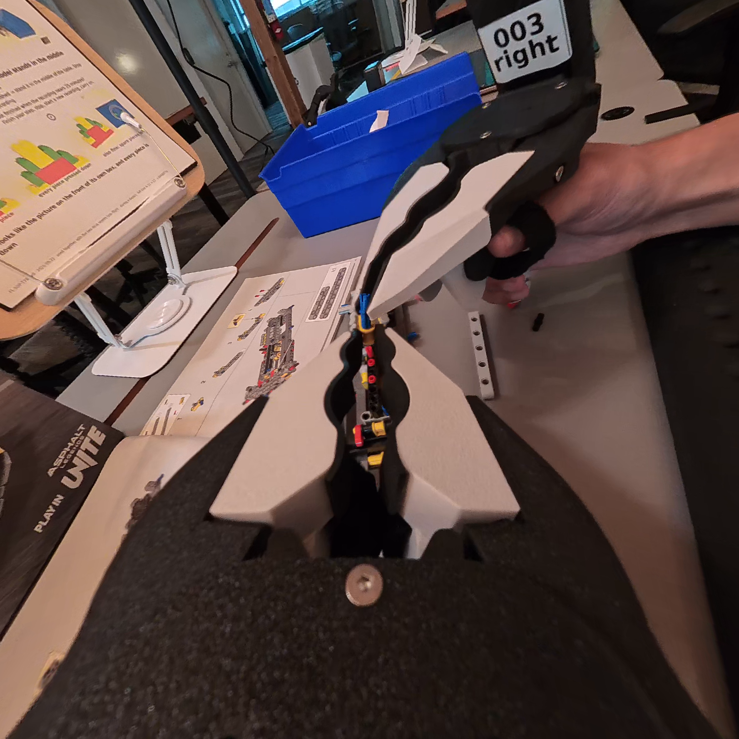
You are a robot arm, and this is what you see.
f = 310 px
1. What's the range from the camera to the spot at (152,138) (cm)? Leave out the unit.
37.3
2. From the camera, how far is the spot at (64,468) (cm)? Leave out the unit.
28.5
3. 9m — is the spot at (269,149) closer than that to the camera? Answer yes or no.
yes
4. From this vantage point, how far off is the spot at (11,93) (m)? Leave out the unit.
0.306
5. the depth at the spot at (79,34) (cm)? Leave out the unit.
294.5
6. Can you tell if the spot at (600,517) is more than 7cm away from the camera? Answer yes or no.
yes
